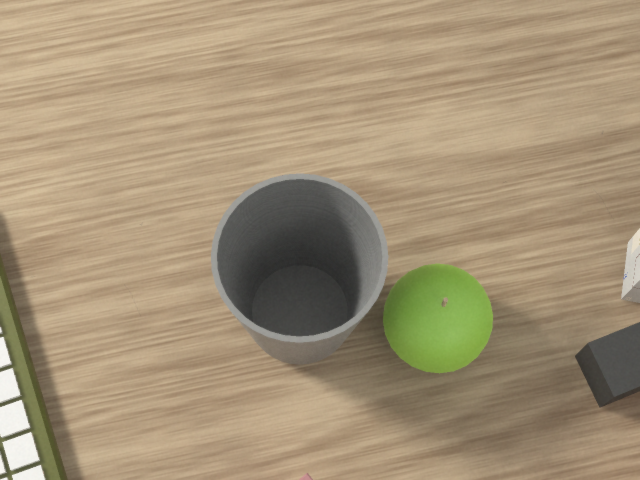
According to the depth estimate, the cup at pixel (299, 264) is 0.69 meters from the camera.
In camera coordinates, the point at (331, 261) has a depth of 0.67 meters.
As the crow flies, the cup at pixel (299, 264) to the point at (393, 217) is 0.06 meters.
